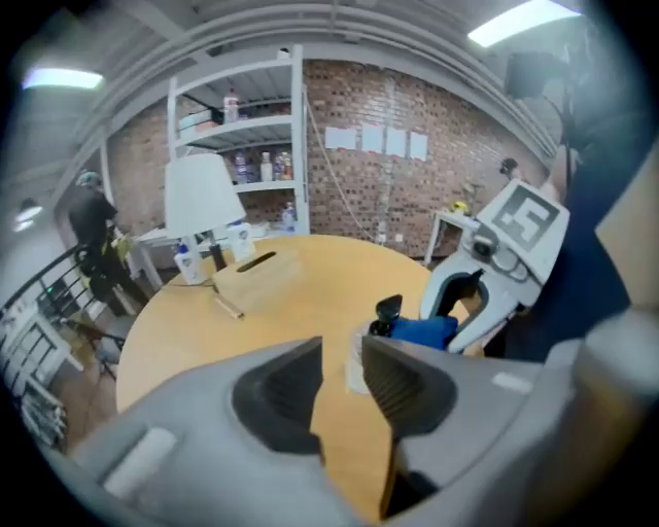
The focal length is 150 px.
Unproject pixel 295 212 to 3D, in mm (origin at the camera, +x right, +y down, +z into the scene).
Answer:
(-346, -411, 1241)

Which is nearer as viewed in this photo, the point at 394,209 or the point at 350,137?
the point at 350,137

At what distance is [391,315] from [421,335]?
0.108ft

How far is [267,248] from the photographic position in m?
0.478

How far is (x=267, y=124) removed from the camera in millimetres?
708

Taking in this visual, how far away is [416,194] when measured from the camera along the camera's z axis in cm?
163.5

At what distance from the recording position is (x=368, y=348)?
0.092 metres

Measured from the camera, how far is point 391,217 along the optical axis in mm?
1744

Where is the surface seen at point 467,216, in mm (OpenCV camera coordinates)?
(1824, -627, 1737)

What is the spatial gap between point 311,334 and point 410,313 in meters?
0.242

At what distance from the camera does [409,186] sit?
62.59 inches

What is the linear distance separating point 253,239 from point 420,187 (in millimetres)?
1842

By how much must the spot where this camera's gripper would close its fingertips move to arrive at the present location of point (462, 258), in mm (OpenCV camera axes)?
(139, -57, 42)

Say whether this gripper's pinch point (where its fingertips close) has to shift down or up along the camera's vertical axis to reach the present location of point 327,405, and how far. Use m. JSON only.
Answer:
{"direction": "down", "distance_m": 0.166}

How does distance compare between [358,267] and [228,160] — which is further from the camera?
[228,160]

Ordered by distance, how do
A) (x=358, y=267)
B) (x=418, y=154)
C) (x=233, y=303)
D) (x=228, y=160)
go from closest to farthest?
(x=233, y=303) < (x=358, y=267) < (x=228, y=160) < (x=418, y=154)

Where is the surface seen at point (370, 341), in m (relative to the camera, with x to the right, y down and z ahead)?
(0.022, 0.052, 0.094)

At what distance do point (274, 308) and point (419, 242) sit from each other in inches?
81.13

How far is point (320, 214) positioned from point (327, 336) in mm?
1507

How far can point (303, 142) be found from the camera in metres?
1.231

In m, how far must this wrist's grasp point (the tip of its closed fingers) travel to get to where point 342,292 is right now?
0.317

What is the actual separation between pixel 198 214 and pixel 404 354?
0.414 metres

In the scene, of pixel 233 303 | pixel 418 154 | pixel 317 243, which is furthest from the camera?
pixel 418 154

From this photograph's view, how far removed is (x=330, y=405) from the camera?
7.39 inches

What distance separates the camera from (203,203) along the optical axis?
267mm

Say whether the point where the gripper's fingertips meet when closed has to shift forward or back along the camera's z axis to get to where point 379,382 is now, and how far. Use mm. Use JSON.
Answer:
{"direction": "back", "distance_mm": 33}

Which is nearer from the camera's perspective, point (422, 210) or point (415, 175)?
point (415, 175)
